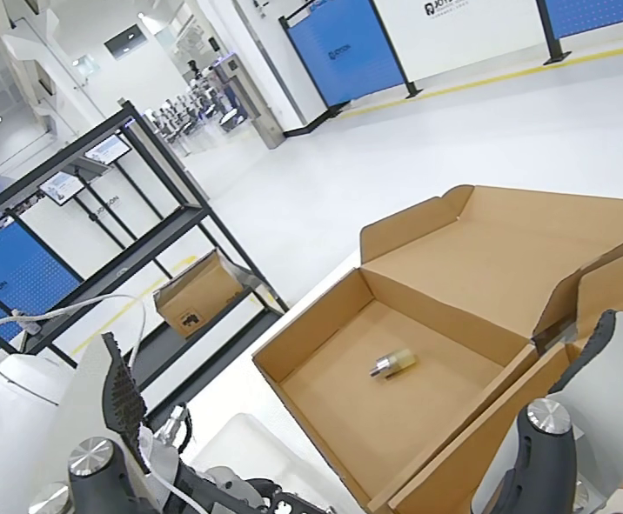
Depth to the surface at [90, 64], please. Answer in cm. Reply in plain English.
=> The distance between the lens and the surface at [90, 64] is 484.5 cm.
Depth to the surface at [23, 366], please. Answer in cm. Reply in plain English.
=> The distance between the lens and the surface at [23, 366] is 26.5 cm.
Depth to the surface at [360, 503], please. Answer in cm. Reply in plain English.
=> The distance between the lens and the surface at [360, 503] is 36.4 cm.
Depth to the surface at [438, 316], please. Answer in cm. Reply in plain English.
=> The distance between the lens and the surface at [438, 316] is 50.4 cm.
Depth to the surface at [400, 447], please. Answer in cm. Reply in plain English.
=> The distance between the lens and the surface at [400, 447] is 42.8 cm.
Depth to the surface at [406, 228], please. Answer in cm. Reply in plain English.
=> The distance between the lens and the surface at [406, 228] is 66.3 cm.
